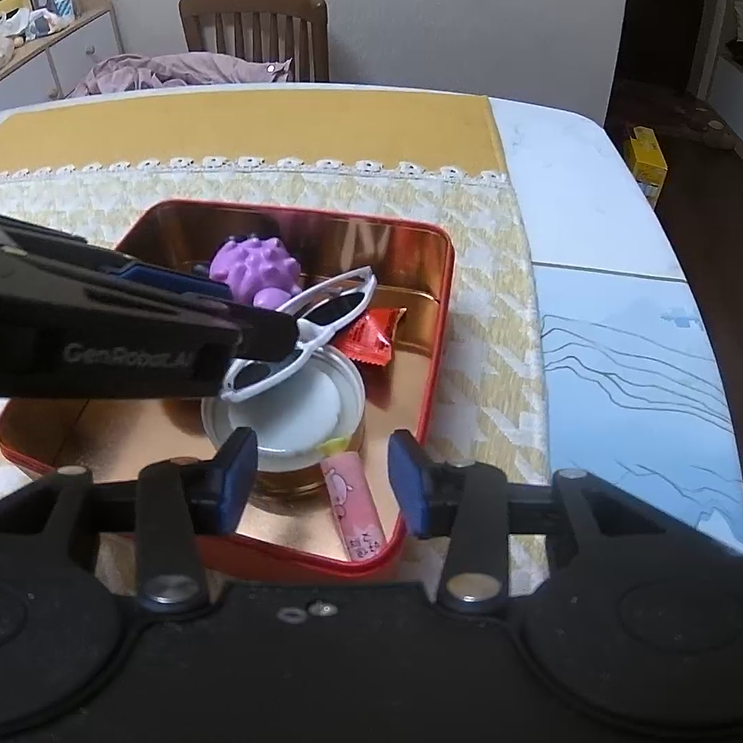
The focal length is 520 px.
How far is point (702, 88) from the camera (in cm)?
202.3
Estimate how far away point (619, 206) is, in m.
0.370
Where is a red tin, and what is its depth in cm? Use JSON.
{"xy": [407, 394], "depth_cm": 26.1}
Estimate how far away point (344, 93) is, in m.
0.516
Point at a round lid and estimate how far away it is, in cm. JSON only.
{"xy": [283, 405], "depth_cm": 23.1}
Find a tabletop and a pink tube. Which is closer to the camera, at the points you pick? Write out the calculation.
Tabletop: at (562, 161), depth ≈ 41.5 cm
Pink tube: at (352, 505), depth ≈ 19.1 cm
Compare the depths: 19.1 < 41.5
Closer to the camera: pink tube
